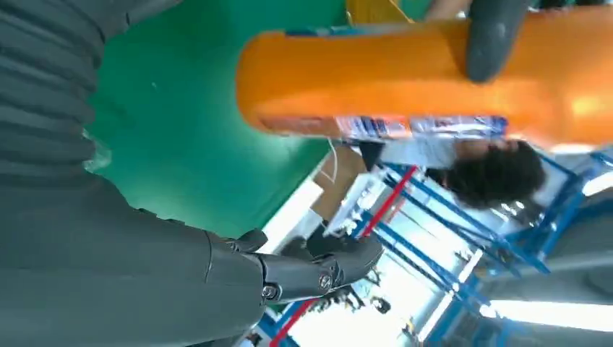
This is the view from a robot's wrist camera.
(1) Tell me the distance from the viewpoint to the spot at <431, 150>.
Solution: 1039 millimetres
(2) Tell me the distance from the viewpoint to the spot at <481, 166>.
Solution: 785 millimetres
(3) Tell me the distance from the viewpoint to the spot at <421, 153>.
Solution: 1077 millimetres
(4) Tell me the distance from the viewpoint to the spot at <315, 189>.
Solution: 890 millimetres
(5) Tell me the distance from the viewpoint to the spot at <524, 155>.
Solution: 766 millimetres
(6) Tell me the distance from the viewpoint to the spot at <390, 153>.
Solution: 1158 millimetres
